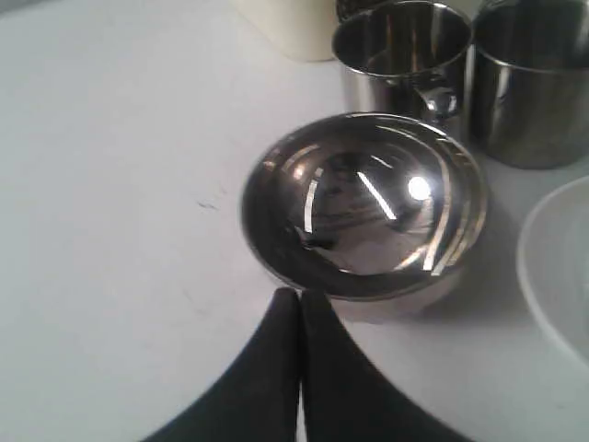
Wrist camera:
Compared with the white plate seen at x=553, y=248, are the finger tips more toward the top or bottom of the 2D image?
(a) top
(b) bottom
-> (b) bottom
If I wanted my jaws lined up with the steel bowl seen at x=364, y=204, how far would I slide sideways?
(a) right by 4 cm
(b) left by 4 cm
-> (a) right by 4 cm
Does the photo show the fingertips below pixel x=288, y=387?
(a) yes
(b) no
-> (b) no
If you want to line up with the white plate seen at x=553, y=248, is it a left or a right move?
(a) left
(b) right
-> (b) right
